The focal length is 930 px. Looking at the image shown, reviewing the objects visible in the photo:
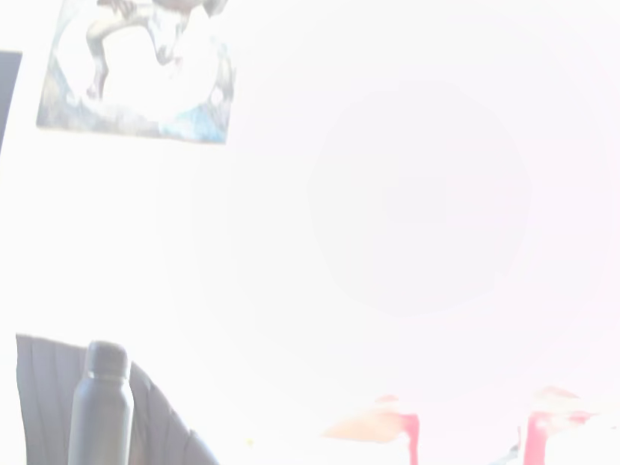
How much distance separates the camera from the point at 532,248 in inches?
67.41

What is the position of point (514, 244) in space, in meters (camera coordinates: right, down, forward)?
(0.384, 0.022, 1.714)

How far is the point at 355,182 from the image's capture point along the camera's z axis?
1732mm

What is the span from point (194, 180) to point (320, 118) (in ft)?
0.877

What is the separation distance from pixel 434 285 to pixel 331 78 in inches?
17.34

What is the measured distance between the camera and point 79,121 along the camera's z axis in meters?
1.752

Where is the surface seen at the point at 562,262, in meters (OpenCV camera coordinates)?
(0.477, 0.058, 1.708)

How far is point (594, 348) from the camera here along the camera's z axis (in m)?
1.689

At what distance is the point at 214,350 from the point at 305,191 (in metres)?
0.343

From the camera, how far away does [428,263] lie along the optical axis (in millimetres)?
1713

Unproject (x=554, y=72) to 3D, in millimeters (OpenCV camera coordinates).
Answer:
(474, -317, 1746)

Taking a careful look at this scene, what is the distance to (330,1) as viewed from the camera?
1.767m

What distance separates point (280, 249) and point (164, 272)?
225 millimetres

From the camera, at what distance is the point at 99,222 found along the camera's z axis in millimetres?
1729

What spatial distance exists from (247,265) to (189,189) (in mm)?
181

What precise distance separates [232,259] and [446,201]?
1.361 feet

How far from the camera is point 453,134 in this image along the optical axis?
1.737 metres

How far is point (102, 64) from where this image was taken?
176.4 cm
